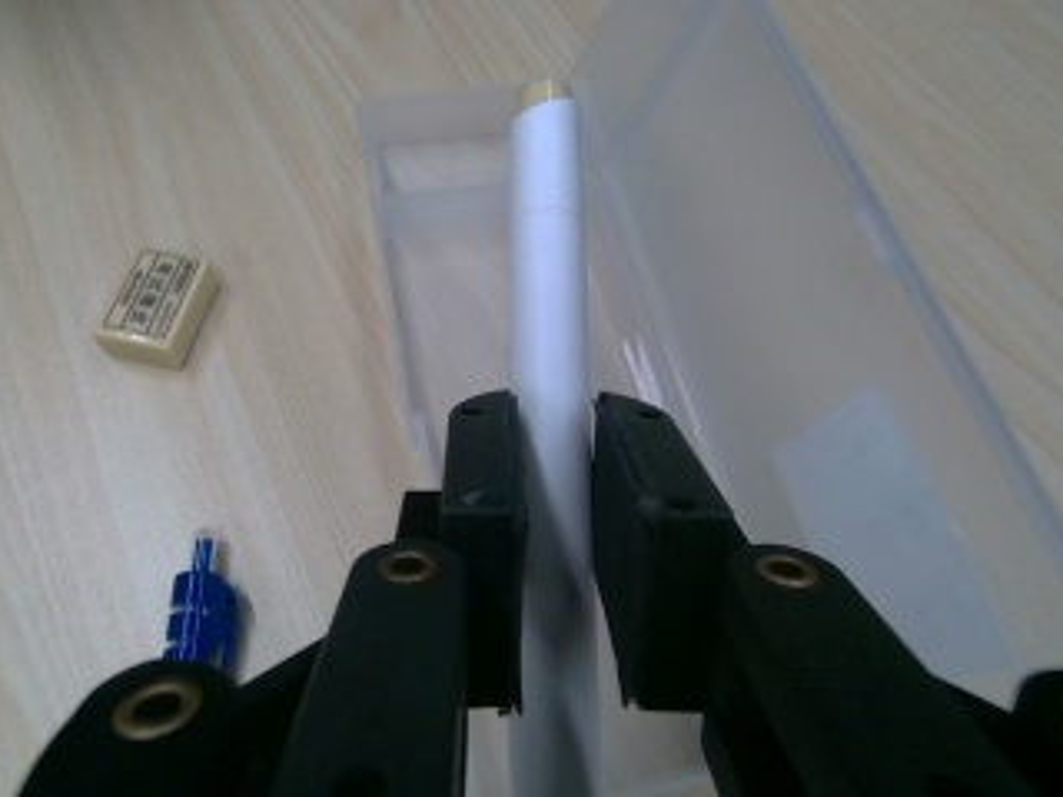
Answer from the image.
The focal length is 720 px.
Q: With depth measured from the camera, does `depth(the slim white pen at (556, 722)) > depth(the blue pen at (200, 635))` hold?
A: no
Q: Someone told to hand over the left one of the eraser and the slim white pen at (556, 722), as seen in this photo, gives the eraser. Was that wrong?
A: no
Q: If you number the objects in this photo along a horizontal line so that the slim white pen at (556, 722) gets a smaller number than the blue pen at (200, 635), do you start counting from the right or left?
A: right
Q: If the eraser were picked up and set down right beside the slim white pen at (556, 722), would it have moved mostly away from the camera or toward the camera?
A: toward the camera
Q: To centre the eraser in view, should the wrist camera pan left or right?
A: left
